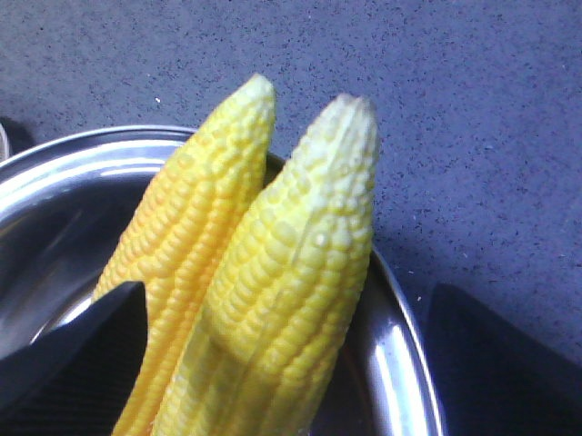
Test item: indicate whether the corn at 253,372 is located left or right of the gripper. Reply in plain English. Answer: Left!
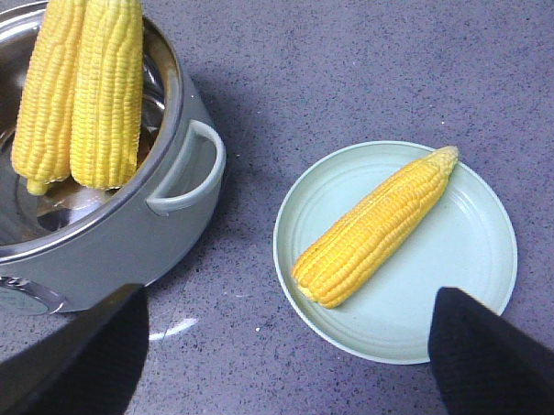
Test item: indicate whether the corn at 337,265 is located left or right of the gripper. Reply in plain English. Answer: Right!
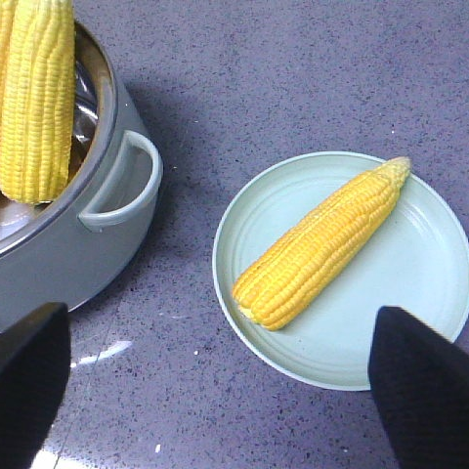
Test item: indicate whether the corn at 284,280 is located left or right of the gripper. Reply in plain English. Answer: Right!
